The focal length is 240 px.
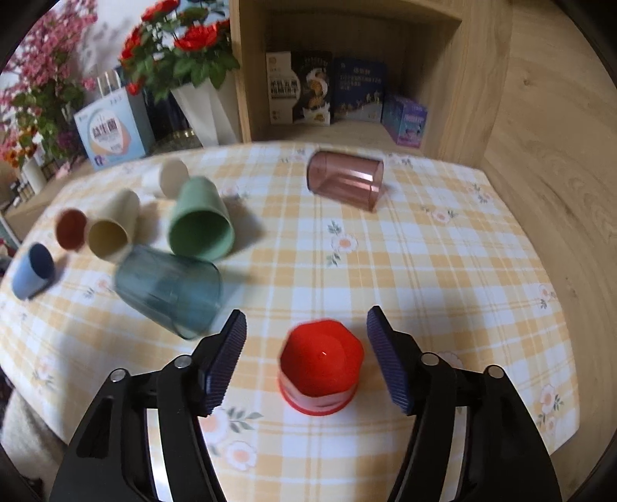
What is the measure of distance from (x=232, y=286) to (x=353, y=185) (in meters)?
0.186

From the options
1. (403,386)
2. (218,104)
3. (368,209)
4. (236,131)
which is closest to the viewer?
(403,386)

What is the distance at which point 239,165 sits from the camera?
39.5cm

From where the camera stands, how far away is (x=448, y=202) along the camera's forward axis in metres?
0.330

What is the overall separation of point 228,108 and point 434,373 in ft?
1.744

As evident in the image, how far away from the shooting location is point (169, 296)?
5.94 inches

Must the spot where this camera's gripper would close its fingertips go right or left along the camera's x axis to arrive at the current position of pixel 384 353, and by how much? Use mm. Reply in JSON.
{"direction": "right", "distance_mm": 32}

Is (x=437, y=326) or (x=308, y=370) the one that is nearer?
(x=308, y=370)

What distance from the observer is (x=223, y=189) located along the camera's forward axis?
34.6 cm

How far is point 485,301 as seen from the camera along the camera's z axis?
213 millimetres

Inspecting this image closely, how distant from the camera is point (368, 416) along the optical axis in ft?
0.497

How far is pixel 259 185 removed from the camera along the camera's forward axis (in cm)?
34.9

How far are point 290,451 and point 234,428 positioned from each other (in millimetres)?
47

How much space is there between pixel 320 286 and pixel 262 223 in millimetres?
115

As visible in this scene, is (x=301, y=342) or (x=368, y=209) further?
(x=368, y=209)

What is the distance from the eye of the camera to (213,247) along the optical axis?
0.847 ft

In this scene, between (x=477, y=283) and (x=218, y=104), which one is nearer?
(x=477, y=283)

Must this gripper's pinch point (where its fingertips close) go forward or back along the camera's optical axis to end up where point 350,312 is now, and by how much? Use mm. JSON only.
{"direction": "forward", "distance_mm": 84}

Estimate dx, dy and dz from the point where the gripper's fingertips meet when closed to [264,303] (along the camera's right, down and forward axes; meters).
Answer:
(-0.038, 0.007, 0.091)

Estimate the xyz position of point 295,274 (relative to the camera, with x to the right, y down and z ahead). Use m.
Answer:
(-0.009, 0.018, 0.241)

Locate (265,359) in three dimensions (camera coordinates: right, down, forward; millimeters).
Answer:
(-33, 85, 185)

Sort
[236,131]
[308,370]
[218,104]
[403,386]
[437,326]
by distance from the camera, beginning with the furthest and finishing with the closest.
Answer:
1. [236,131]
2. [218,104]
3. [437,326]
4. [308,370]
5. [403,386]

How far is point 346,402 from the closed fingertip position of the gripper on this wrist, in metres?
0.078

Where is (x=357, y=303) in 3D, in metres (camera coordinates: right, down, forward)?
(0.050, 0.044, 0.220)

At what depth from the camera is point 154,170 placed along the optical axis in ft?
0.960

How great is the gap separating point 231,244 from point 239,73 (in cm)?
32.8

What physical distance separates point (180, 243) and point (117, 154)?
0.605 metres
